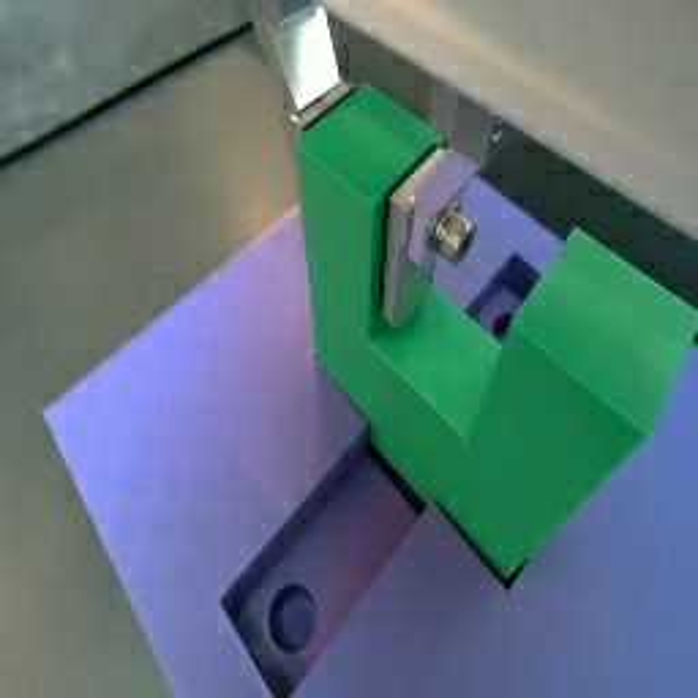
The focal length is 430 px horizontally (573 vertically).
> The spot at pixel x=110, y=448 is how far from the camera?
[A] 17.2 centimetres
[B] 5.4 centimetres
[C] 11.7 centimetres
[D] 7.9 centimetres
[A]
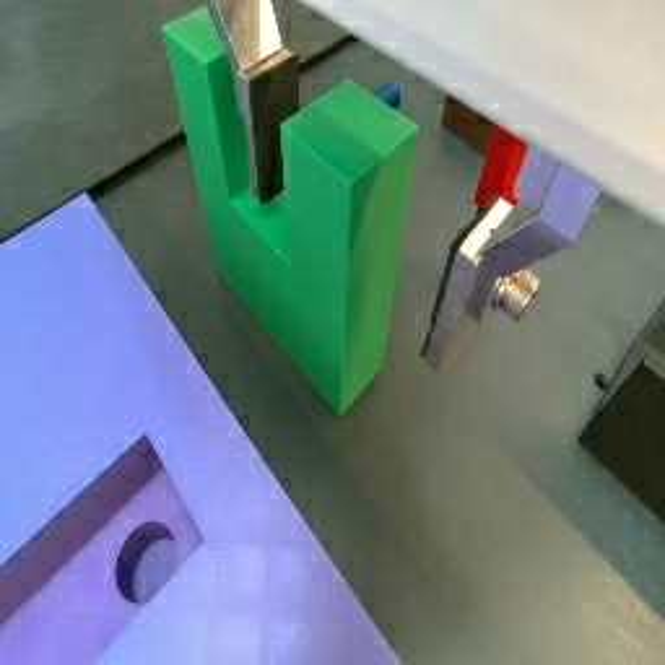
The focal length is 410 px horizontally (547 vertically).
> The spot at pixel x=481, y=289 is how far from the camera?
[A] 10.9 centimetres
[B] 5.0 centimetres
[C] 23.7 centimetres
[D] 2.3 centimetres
[A]
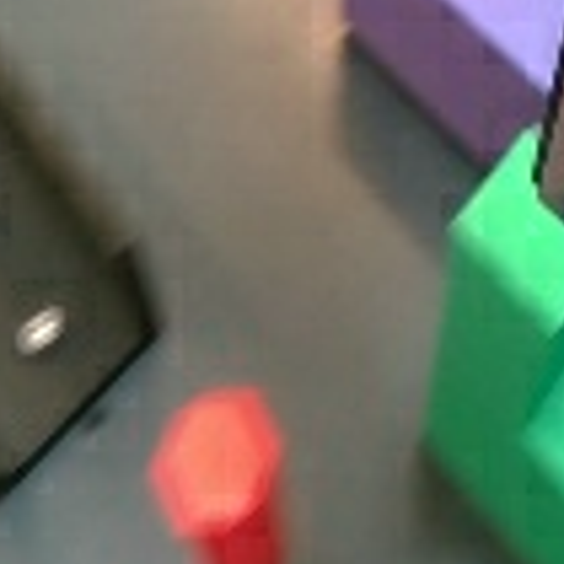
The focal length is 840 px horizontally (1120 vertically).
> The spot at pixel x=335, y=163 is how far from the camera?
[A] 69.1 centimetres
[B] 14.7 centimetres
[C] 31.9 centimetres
[C]
